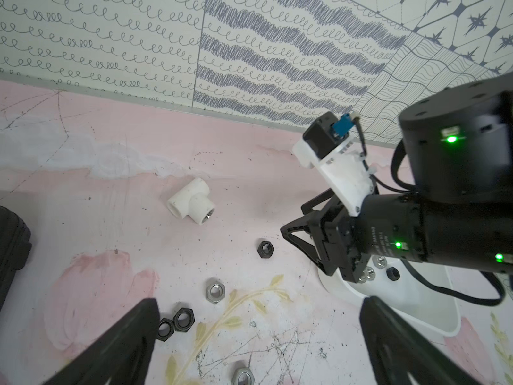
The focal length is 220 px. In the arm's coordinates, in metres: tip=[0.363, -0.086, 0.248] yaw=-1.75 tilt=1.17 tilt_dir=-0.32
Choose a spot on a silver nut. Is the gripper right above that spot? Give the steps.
Silver nut: pixel (215, 290)
Going straight down, the gripper lands at: (202, 349)
Offset right in the image ~ 0.007 m
Offset up in the image ~ 0.062 m
Image right, in the arm's axes = (cos(yaw), sin(yaw)) = (cos(-1.75), sin(-1.75)) = (-0.178, -0.984)
Image up, in the arm's axes = (-sin(yaw), cos(yaw)) = (0.984, -0.178)
Move = offset right * image right + offset up * image up = 0.007 * (-0.178, -0.984) + 0.062 * (0.984, -0.178) = (0.060, -0.018) m
New position = tip + move = (0.363, -0.086) + (0.060, -0.018) = (0.423, -0.104) m
Distance to move = sqrt(0.060**2 + (-0.018)**2) = 0.063 m
Lined up (within 0.02 m)? 0.063 >= 0.02, so no
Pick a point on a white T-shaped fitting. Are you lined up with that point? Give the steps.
White T-shaped fitting: pixel (190, 202)
Going straight down, the gripper lands at: (202, 349)
Offset right in the image ~ -0.050 m
Offset up in the image ~ 0.166 m
Image right, in the arm's axes = (cos(yaw), sin(yaw)) = (cos(-1.75), sin(-1.75)) = (-0.178, -0.984)
Image up, in the arm's axes = (-sin(yaw), cos(yaw)) = (0.984, -0.178)
Move = offset right * image right + offset up * image up = -0.050 * (-0.178, -0.984) + 0.166 * (0.984, -0.178) = (0.172, 0.020) m
New position = tip + move = (0.363, -0.086) + (0.172, 0.020) = (0.535, -0.066) m
Distance to move = sqrt(0.172**2 + 0.020**2) = 0.173 m
Lined up (within 0.02 m)? 0.173 >= 0.02, so no
